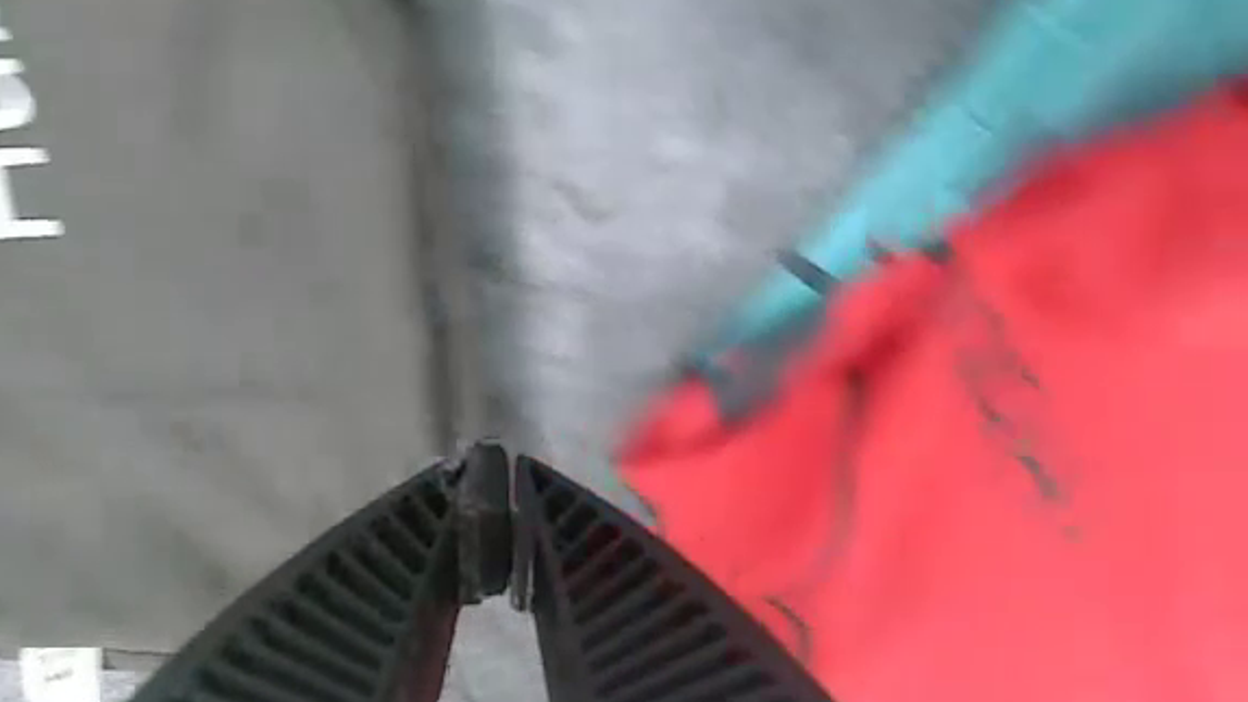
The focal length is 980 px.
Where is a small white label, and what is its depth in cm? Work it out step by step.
Pixel: (64, 679)
Opposite edges: (20, 681), (103, 681)
Span in the image = 103 - 20 = 83 px
True span ~ 2.2 cm
Depth = focal length * true span / span in the image = 980 * 2.2 / 83 = 26.0 cm
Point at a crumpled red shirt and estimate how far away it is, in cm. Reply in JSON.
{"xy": [1031, 516], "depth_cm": 19.2}
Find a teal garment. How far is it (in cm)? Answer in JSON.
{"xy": [1075, 38], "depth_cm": 17.5}
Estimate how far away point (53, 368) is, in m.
0.22
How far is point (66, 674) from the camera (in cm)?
25.3
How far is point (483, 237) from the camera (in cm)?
20.2
